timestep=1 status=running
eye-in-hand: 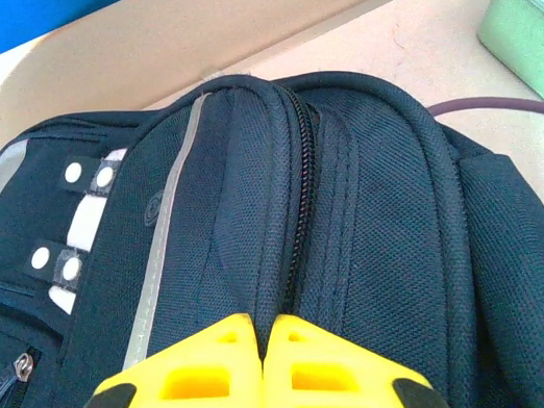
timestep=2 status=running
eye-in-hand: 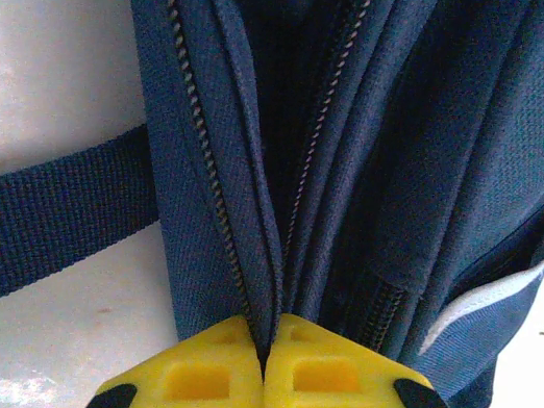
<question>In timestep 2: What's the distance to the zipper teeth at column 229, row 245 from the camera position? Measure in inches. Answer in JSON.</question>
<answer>{"result_in": 3.0}</answer>
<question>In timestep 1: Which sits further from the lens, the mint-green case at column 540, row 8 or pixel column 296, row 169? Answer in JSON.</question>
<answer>{"result": "mint-green case at column 540, row 8"}</answer>
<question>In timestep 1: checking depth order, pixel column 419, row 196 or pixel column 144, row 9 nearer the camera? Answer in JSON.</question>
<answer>{"result": "pixel column 419, row 196"}</answer>
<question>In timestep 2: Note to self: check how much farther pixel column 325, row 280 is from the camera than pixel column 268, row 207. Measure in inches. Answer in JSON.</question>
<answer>{"result_in": 1.1}</answer>
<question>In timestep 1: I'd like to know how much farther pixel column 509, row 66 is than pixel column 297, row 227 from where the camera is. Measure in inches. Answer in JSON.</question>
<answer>{"result_in": 14.5}</answer>
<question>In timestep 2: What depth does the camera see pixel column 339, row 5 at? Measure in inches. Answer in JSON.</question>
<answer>{"result_in": 3.0}</answer>
